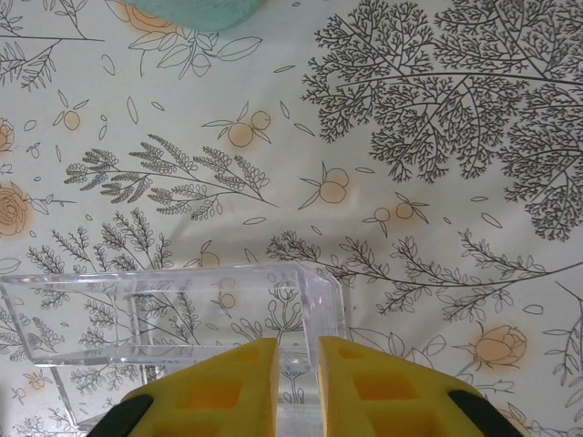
How far does the camera sit from point (x=444, y=73)? Answer in a sentence. Its depth is about 14 cm.
Can you tell how far point (x=414, y=263) is from the camera? Answer in a sentence. That's 15 cm.
What depth would a depth sensor at the camera report for point (x=483, y=372)? Tell me briefly. Around 15 cm.
Point (x=65, y=65) or point (x=353, y=195), farther from camera? Answer in a sentence. I'd go with point (x=65, y=65).
Distance, point (x=444, y=73) to point (x=329, y=199)? Answer in a sentence. It comes to 7 cm.
Let me know the depth of point (x=516, y=182). Answer in a sentence. It's 14 cm away.
What distance separates point (x=329, y=199) from the camera? Tell me briefly. About 15 cm from the camera.
